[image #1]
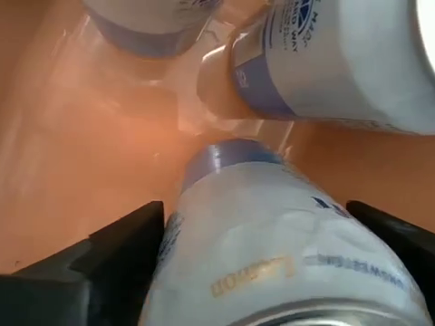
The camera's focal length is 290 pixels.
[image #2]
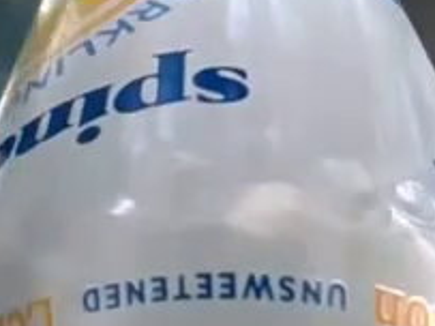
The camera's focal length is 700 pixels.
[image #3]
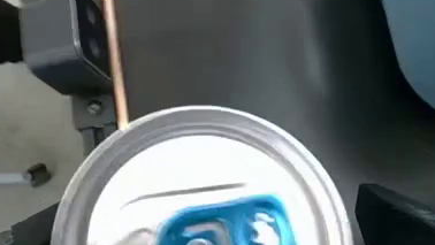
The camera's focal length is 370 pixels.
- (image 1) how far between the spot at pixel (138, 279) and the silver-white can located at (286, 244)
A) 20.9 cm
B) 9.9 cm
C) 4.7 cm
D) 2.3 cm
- C
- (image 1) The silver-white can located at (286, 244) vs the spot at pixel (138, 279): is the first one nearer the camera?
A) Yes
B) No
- A
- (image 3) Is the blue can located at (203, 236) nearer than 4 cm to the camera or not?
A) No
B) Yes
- A
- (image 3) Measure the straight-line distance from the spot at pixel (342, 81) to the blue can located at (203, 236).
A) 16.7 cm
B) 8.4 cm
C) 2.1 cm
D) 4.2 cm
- A
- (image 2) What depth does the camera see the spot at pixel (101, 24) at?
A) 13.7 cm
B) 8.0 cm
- B
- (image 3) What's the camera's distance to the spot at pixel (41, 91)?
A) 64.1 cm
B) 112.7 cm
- B
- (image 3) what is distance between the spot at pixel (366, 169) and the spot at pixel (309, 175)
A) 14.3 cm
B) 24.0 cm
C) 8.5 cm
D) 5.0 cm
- A
